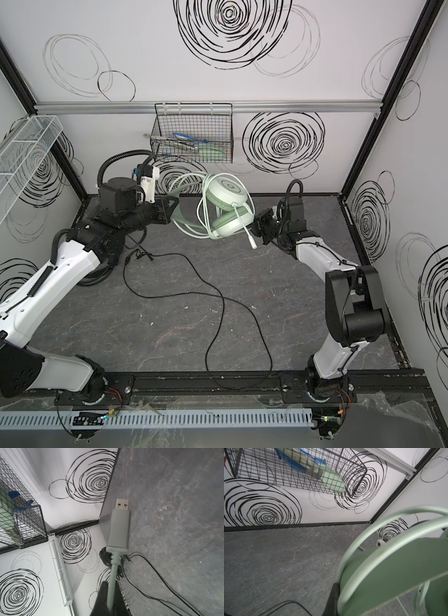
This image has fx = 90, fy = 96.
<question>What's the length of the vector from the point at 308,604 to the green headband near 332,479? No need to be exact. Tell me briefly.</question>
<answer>It comes to 40 centimeters.</answer>
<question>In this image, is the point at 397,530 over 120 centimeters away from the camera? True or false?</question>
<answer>False</answer>
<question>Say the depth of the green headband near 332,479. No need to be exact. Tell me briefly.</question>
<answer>That's 23 centimeters.</answer>
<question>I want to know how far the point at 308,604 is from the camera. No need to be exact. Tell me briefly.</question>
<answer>35 centimeters, roughly.</answer>
